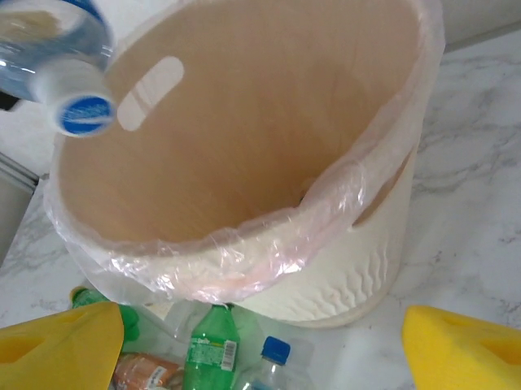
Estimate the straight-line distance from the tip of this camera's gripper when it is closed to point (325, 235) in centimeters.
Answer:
6.0

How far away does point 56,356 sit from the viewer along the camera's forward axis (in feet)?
0.215

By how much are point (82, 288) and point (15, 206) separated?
46.5cm

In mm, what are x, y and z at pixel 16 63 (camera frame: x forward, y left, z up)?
(149, 115, 63)

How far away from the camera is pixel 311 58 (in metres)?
0.314

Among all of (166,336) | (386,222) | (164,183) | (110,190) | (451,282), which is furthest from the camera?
(166,336)

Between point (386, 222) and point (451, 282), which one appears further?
point (451, 282)

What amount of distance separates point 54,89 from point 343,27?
0.220 m

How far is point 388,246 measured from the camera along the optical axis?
0.799ft

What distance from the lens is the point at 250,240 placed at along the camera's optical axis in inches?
5.42

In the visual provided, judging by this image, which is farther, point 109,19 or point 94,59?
point 109,19

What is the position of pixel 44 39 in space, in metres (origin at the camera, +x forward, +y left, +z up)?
(0.149, 0.101, 0.074)

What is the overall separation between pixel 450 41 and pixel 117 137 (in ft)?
1.894

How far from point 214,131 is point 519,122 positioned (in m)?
0.410

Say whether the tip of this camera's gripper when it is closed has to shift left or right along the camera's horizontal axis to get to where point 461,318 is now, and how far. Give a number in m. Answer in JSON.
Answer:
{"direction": "right", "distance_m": 0.050}

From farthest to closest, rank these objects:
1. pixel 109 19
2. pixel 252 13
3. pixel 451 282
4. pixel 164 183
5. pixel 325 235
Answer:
pixel 109 19, pixel 451 282, pixel 164 183, pixel 252 13, pixel 325 235

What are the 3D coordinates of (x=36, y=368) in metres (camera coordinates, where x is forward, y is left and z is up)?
(0.060, 0.043, -0.033)

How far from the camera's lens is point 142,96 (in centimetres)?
30.4

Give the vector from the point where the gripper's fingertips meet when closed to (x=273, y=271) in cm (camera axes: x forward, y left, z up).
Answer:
(5.8, -0.6, 0.2)

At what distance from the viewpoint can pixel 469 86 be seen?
490mm

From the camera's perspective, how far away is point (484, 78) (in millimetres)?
485

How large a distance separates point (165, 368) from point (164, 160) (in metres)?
0.248

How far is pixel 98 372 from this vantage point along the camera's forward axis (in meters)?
0.082

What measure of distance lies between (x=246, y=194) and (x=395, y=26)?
0.292 metres

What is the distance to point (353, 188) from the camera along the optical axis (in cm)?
13.6

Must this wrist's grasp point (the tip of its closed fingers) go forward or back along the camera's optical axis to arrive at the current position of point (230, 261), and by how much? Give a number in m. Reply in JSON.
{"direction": "forward", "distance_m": 0.049}

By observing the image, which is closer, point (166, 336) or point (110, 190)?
point (110, 190)
